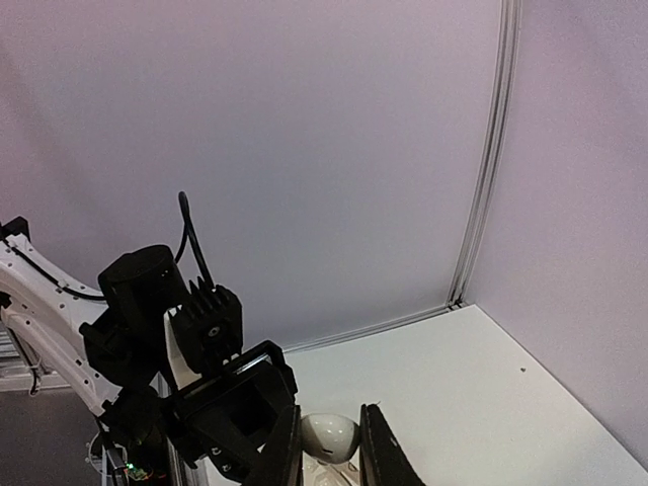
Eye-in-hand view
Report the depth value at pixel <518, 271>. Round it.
69 cm
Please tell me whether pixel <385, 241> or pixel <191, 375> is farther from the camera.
pixel <385, 241>
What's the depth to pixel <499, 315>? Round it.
76 cm
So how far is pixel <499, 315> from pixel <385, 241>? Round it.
35 cm
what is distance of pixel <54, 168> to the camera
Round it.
41 cm
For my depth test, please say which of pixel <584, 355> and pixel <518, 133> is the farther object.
pixel <518, 133>
